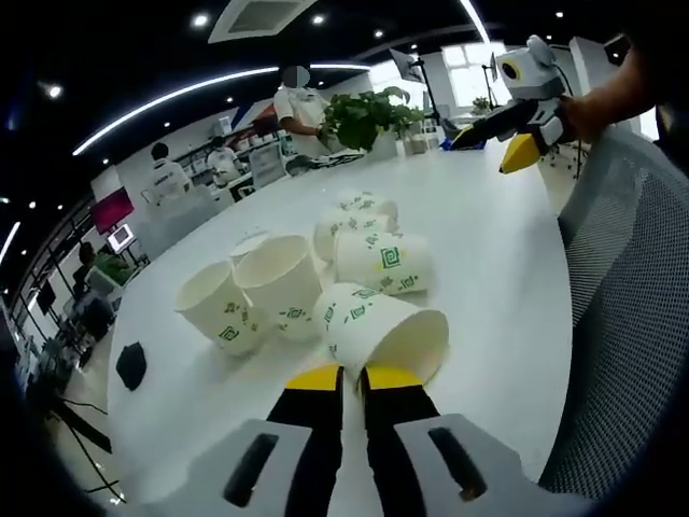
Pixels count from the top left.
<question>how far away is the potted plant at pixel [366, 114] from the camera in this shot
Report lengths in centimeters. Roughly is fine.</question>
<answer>It's 67 cm away.</answer>
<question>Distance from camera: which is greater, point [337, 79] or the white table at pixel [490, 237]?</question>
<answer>My answer is point [337, 79].</answer>
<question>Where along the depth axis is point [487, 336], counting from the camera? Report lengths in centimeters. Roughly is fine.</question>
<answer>The depth is 15 cm.</answer>
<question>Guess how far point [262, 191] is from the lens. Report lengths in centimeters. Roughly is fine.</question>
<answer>Maybe 104 cm.</answer>
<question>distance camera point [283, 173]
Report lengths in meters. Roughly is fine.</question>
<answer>Roughly 2.39 m from the viewpoint.</answer>
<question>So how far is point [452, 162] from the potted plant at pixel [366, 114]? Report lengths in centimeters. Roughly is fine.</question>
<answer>Around 33 cm.</answer>
